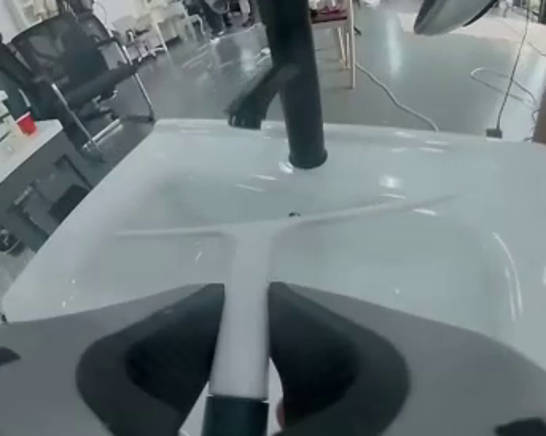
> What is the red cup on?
The red cup is on the table at the left.
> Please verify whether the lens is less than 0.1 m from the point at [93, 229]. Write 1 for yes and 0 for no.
0
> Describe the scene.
A gripper holds a white T-shaped squeegee over a glossy white sink with a black tap. Behind it is a room with a grey floor, a black office chair, a table with a red cup on it, and some loose cables.
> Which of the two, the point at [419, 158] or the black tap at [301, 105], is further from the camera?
point at [419, 158]
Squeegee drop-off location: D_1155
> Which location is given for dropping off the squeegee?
The drop-off location given is D_1155.
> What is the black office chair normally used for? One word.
Sitting
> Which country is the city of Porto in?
Porto is in Portugal.
